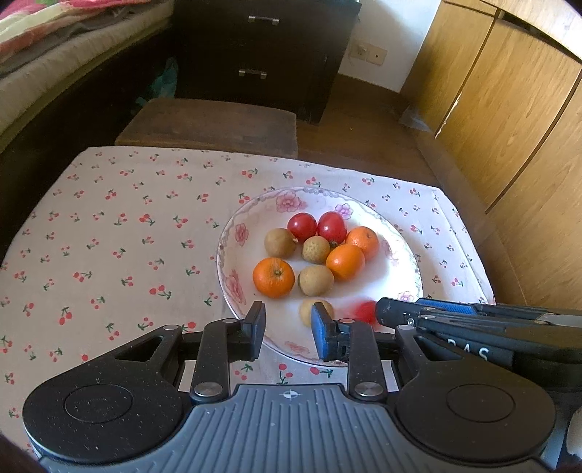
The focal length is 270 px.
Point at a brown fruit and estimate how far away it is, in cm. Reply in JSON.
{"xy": [279, 243], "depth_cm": 23.7}
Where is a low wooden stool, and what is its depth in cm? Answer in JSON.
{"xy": [191, 123], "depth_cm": 37.4}
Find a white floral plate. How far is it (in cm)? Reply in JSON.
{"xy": [393, 275], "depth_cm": 25.6}
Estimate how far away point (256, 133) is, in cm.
38.9
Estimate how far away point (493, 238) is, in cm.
65.1
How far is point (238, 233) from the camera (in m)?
0.237
